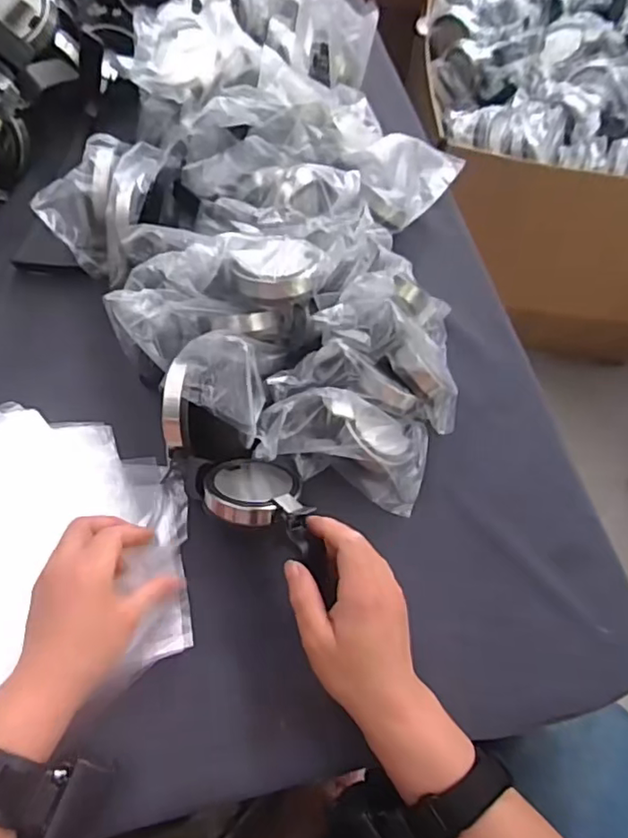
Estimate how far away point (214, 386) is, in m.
0.410
